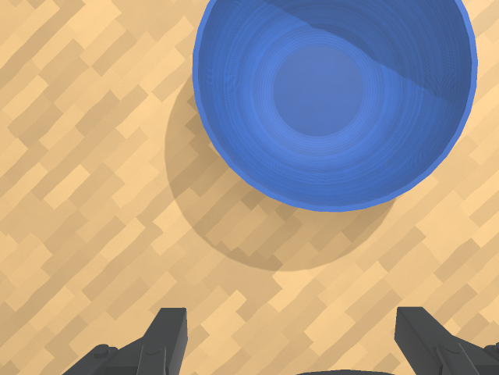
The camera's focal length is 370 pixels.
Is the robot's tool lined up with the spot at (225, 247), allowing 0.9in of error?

No.

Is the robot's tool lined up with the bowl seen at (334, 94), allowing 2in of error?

No.

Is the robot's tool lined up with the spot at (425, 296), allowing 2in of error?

No.

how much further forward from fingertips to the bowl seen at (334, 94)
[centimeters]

12.3cm.

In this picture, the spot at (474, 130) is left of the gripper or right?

Right.

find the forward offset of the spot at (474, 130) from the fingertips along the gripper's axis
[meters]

0.121m.

